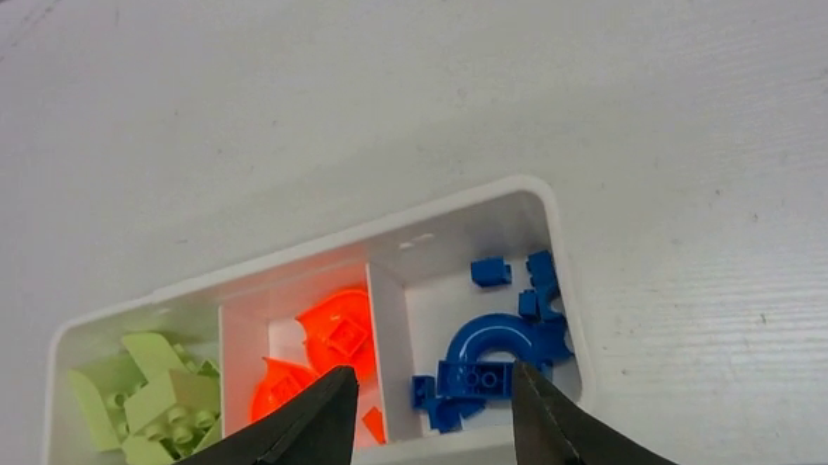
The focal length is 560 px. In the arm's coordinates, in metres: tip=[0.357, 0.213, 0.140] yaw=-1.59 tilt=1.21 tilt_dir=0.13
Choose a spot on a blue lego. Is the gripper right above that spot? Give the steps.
Blue lego: pixel (492, 271)
Going straight down, the gripper lands at: (537, 417)
Offset right in the image ≈ -0.011 m
Offset up in the image ≈ 0.064 m
Image right, in the arm's axes = (cos(yaw), sin(yaw)) = (cos(-1.59), sin(-1.59)) = (-0.019, -1.000)
Image up, in the arm's axes = (-sin(yaw), cos(yaw)) = (1.000, -0.019)
Move = offset right × image right + offset up × image up = -0.011 × (-0.019, -1.000) + 0.064 × (1.000, -0.019) = (0.064, 0.010) m
Goal = tip + move = (0.357, 0.213) + (0.064, 0.010) = (0.421, 0.223) m
Distance to move = √(0.064² + 0.010²) = 0.065 m
Lined up (within 0.02 m)? 0.065 ≥ 0.02, so no
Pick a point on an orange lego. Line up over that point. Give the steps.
Orange lego: pixel (339, 322)
Going straight down, the gripper lands at: (537, 417)
Offset right in the image ≈ -0.091 m
Offset up in the image ≈ 0.048 m
Image right, in the arm's axes = (cos(yaw), sin(yaw)) = (cos(-1.59), sin(-1.59)) = (-0.019, -1.000)
Image up, in the arm's axes = (-sin(yaw), cos(yaw)) = (1.000, -0.019)
Move = offset right × image right + offset up × image up = -0.091 × (-0.019, -1.000) + 0.048 × (1.000, -0.019) = (0.050, 0.090) m
Goal = tip + move = (0.357, 0.213) + (0.050, 0.090) = (0.407, 0.303) m
Distance to move = √(0.050² + 0.090²) = 0.103 m
Lined up already (within 0.02 m)? 0.103 ≥ 0.02, so no
